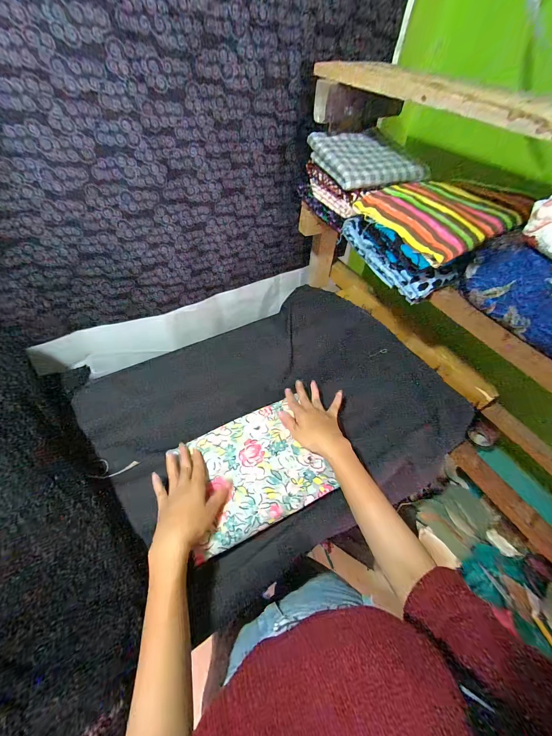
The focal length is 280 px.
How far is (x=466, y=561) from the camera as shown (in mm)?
602

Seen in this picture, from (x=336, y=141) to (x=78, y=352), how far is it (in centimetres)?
81.0

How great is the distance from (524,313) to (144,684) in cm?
61.7

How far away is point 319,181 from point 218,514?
0.638m

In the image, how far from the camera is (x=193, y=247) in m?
0.658

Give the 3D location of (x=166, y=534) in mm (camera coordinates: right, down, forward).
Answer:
(-137, 207, 343)

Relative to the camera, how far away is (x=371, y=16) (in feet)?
1.712

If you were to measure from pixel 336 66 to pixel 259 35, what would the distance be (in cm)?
14.0

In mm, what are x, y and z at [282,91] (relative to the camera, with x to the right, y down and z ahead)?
(13, -536, 534)

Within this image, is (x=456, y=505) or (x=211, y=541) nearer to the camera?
(x=211, y=541)

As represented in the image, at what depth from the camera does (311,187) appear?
1.912ft

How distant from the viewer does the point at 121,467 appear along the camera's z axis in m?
0.484

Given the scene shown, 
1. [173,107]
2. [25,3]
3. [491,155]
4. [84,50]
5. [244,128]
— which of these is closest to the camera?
[25,3]

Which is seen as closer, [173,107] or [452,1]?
[173,107]

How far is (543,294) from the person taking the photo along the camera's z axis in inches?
13.83

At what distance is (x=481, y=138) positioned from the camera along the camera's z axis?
0.612 metres

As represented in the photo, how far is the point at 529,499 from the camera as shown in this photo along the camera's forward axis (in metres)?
0.714

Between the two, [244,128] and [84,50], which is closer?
[84,50]

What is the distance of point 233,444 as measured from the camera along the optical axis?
476 mm

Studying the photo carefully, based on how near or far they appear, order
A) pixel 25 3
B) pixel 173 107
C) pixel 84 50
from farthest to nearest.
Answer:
pixel 173 107
pixel 84 50
pixel 25 3

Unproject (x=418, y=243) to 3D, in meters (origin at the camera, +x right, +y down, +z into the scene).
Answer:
(0.220, -0.193, 0.426)

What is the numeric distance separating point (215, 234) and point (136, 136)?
0.232 meters

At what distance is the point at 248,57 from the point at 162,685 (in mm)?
890
